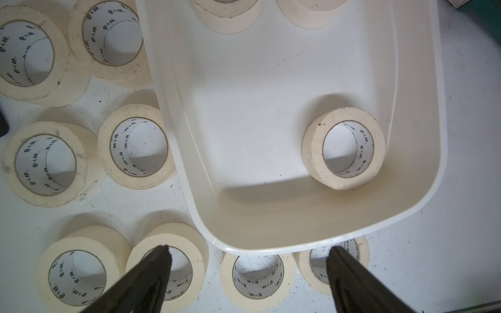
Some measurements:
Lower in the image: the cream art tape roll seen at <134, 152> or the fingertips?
The fingertips
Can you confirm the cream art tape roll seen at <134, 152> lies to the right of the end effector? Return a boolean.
False
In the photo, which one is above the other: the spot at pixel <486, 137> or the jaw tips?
The spot at pixel <486, 137>
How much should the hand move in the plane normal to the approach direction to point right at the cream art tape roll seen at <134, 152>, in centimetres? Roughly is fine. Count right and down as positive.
[-18, 3]
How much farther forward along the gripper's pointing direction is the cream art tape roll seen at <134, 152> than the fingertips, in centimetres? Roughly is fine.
19
